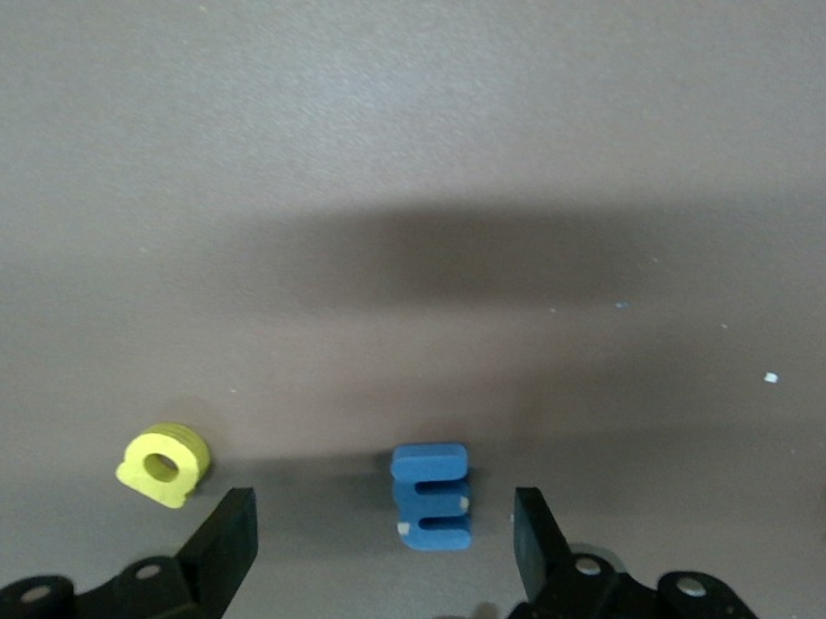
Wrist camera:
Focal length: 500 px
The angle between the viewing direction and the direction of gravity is 16 deg.
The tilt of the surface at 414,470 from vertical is 85 deg.
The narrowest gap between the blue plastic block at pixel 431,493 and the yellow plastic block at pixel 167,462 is 2.4 in.
